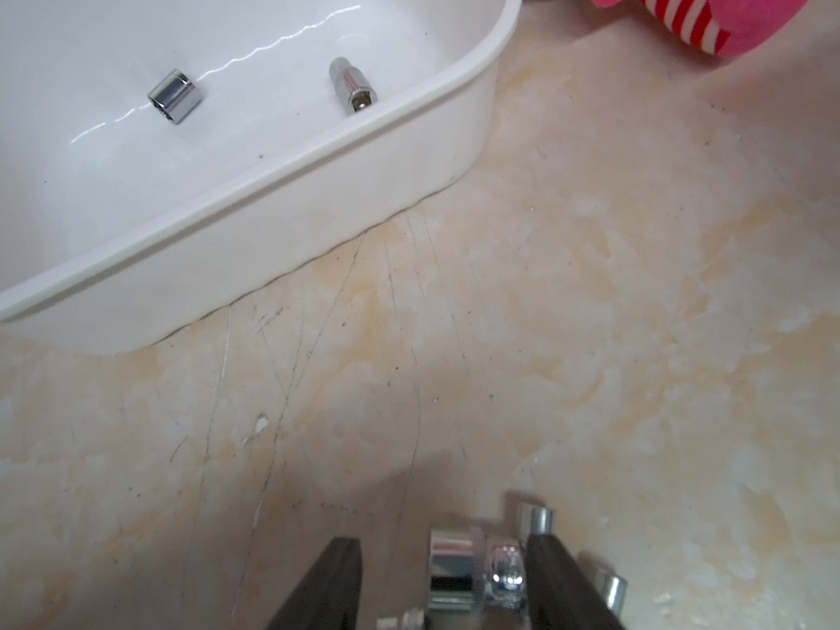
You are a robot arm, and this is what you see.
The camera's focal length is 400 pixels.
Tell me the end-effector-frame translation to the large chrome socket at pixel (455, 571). Shift 0.005 metres right, 0.029 metres down and 0.016 metres forward.
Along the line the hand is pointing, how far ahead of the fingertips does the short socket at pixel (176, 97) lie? 0.182 metres.
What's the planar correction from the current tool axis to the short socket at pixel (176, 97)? The sideways and vertical offset from the gripper's axis to the short socket at pixel (176, 97) is 0.142 metres left and 0.098 metres up.
